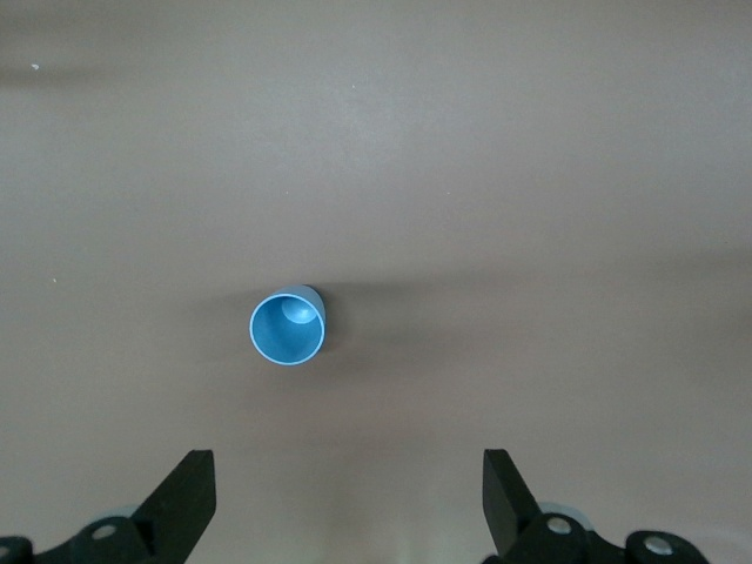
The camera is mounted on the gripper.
1. How far left/right must the TCP travel to sit in line with the blue cup? [cm] Reply in plain English.
10.5 cm left.
2. How much reach is still needed along the approach axis to get level with the blue cup? [cm] Reply in plain English.
About 40.6 cm, forward only.
